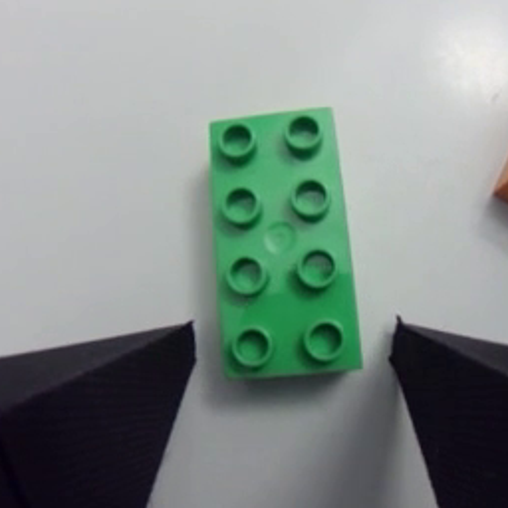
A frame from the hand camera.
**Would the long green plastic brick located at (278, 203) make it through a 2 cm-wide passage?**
No

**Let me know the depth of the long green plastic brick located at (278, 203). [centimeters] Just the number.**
10

